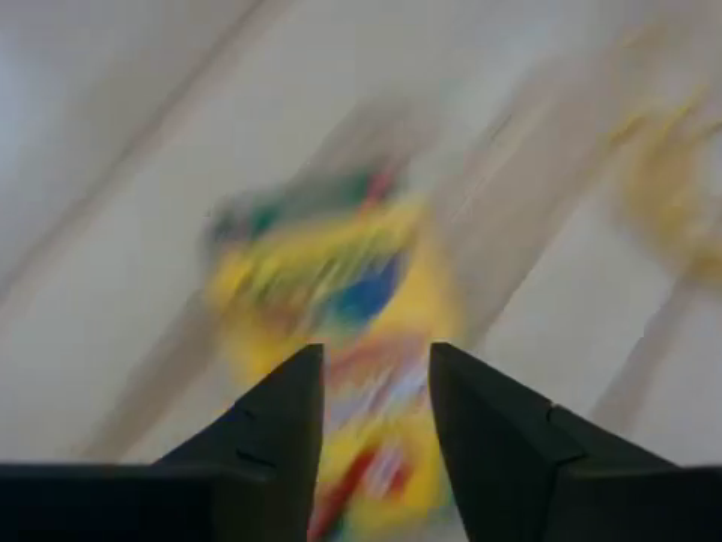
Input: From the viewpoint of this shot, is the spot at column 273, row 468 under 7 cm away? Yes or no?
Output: Yes
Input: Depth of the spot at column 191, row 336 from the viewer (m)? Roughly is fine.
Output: 0.15 m
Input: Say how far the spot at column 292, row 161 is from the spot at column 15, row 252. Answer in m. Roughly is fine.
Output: 0.10 m
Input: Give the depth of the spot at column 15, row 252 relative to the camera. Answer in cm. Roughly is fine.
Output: 15 cm
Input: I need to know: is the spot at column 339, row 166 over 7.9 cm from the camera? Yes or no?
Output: Yes
